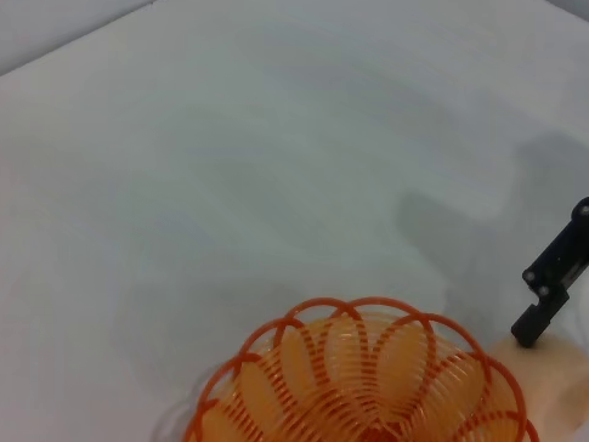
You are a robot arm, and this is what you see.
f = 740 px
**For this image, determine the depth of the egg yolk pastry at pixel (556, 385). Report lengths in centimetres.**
about 36 cm

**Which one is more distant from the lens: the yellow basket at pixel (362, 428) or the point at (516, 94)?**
the point at (516, 94)

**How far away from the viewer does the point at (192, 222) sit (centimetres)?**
about 42 cm

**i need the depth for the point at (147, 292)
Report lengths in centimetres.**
about 37 cm

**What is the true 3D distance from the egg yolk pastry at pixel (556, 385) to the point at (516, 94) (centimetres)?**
about 33 cm

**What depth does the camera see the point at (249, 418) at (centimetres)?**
about 31 cm

